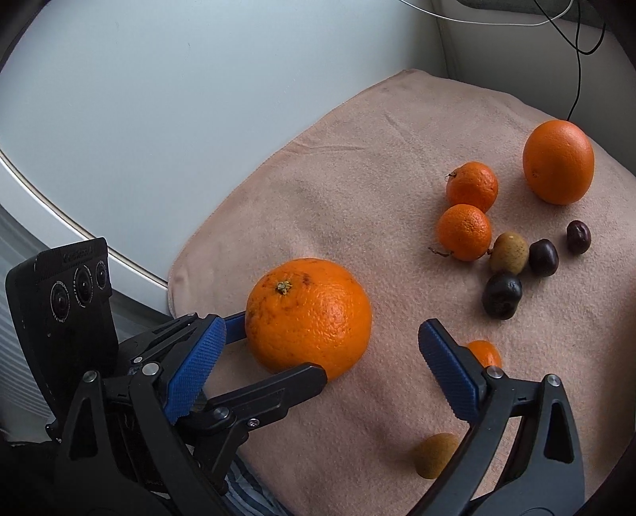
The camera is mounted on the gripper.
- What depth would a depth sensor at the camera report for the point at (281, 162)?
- 26.7 centimeters
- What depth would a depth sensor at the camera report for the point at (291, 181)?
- 24.4 centimeters
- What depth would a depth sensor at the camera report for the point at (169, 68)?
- 14.4 centimeters
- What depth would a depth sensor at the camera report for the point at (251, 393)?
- 8.7 centimeters
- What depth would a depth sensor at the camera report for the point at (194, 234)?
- 26.4 centimeters
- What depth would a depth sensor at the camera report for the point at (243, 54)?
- 17.7 centimeters
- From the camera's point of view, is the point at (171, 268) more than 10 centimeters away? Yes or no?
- Yes
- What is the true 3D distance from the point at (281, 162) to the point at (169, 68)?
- 16.8 centimeters
